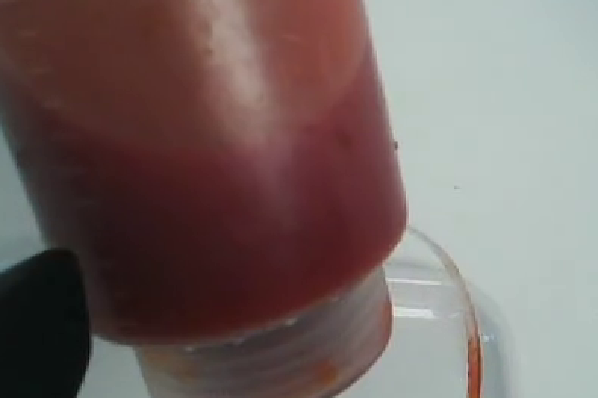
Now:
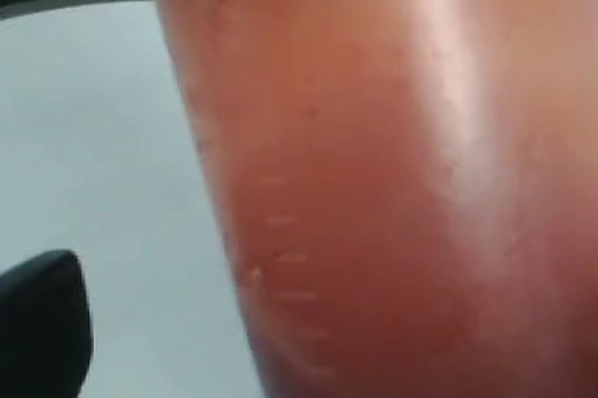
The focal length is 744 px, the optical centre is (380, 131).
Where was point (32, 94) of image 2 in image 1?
out of view
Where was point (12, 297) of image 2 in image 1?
on the gripper
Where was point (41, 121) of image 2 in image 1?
out of view
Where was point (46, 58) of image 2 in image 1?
out of view
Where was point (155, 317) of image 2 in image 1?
out of view
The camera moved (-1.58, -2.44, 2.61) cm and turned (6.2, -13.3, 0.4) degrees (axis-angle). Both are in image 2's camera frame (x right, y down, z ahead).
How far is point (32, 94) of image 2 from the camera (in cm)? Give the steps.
Same point in image 1: out of view, so can't triangulate
Depth by eye ≈ 36.8 cm
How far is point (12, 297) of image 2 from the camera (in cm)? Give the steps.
Same point in image 1: it moves with the camera, so can't triangulate
Depth by eye ≈ 9.9 cm
